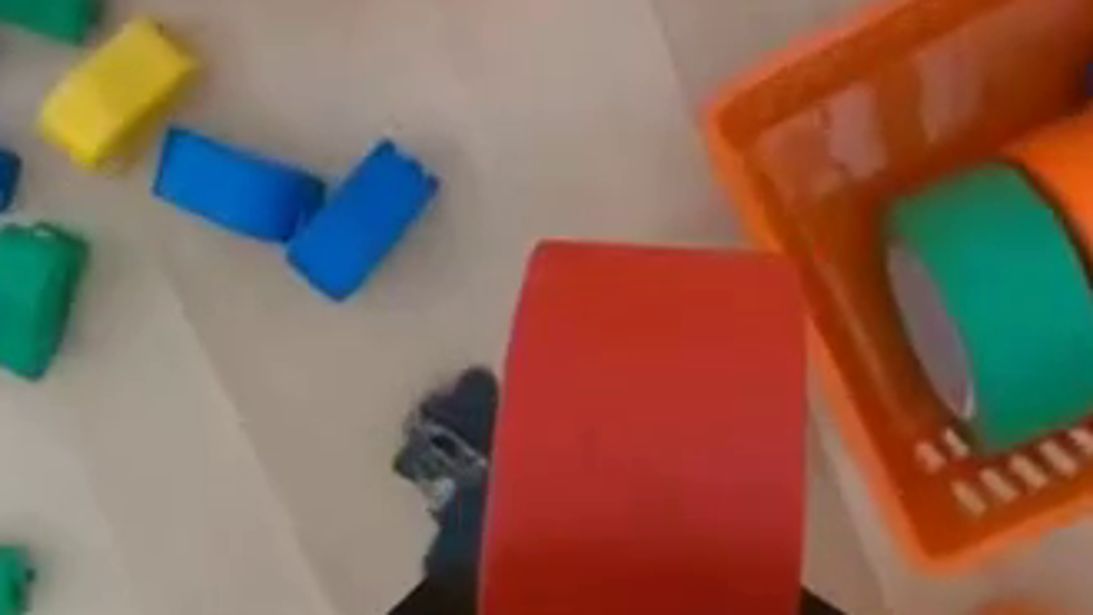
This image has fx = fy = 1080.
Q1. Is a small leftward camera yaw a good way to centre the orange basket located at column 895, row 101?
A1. No

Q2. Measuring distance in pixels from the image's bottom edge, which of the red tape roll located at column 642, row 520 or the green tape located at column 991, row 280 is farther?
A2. The green tape

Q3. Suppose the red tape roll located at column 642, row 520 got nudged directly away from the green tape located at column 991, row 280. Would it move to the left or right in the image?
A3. Left

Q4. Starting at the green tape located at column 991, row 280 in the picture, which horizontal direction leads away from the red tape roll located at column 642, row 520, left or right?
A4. Right

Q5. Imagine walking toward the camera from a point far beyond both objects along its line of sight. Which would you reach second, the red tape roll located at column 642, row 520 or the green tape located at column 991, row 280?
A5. The red tape roll

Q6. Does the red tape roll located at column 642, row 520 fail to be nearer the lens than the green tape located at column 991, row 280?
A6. No

